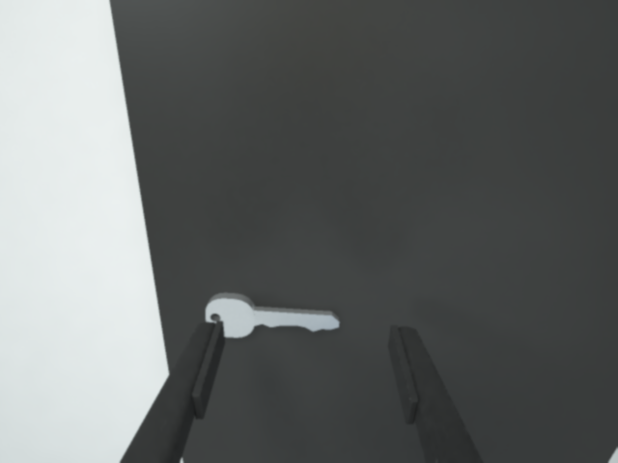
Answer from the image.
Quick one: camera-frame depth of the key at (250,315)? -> 15.1 centimeters
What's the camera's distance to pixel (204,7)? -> 10.8 centimeters
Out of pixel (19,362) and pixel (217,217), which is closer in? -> pixel (217,217)
